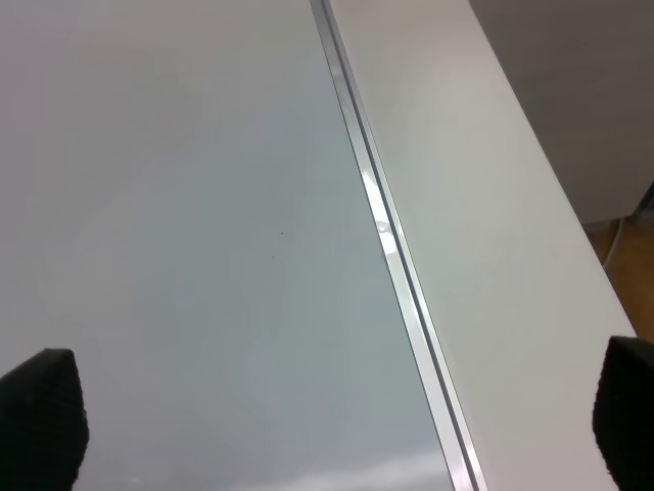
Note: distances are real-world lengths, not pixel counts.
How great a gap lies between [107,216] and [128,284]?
0.201 ft

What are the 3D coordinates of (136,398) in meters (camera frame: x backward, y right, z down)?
(-0.356, -0.110, 0.086)

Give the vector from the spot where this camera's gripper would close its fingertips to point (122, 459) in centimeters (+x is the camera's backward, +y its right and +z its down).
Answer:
(-21.5, -11.3, 8.4)

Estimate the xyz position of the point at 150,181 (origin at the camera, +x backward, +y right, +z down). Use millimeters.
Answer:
(-457, -130, -47)

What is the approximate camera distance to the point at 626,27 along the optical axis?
0.809m

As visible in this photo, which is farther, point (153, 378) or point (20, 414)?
point (153, 378)

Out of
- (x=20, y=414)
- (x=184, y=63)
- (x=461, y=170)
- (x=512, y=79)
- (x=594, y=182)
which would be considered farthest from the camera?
(x=594, y=182)

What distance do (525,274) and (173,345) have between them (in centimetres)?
23.3

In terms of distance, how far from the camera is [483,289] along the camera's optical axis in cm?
41.0

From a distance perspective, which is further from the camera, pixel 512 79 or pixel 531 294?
pixel 512 79

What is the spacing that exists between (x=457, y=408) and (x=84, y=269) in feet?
0.821

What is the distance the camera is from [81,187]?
0.450 m

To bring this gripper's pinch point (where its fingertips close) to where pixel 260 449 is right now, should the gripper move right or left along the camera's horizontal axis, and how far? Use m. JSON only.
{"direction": "left", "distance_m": 0.040}

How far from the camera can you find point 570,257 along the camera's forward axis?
0.429 m

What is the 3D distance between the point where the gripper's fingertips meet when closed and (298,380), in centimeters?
25.3

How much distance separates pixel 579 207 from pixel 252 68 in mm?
894

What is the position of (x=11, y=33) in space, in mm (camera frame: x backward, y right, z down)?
(-555, -281, -188)

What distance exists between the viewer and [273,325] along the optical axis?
388 mm

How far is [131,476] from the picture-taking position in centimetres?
33.1

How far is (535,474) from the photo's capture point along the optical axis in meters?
0.339

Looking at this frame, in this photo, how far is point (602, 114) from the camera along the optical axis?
38.25 inches

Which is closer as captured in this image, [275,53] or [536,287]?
[536,287]

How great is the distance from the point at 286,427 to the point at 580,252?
9.24 inches

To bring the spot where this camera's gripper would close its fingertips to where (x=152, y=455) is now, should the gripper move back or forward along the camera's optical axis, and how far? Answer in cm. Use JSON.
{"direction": "forward", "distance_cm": 21.7}

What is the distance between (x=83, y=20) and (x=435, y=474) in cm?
49.0

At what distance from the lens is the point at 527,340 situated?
1.275 feet

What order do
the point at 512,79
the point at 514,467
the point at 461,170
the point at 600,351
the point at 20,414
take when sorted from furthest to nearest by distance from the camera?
the point at 512,79 → the point at 461,170 → the point at 600,351 → the point at 514,467 → the point at 20,414
